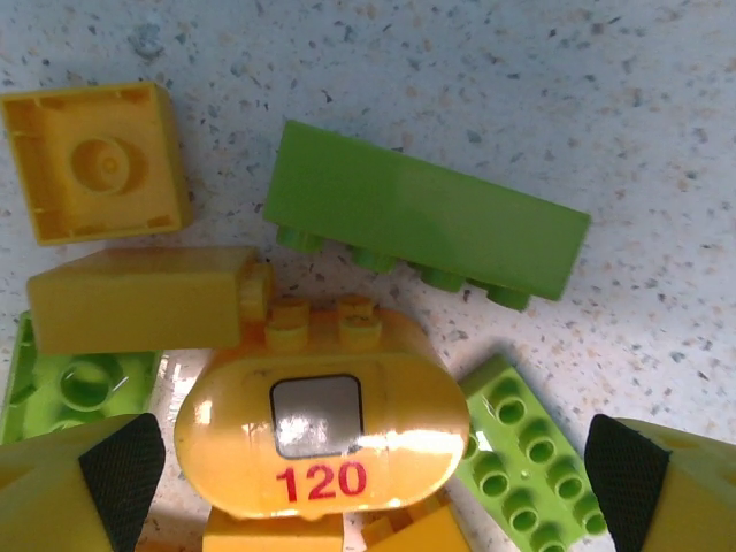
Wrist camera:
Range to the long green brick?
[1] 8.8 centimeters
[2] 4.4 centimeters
[1]
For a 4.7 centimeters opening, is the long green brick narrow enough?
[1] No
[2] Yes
[2]
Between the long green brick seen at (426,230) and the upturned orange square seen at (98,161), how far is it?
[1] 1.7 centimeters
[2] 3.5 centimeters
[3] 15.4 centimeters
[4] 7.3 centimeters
[4]
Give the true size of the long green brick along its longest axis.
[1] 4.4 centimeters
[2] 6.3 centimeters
[2]
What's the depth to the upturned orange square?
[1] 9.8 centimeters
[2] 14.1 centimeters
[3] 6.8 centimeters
[1]
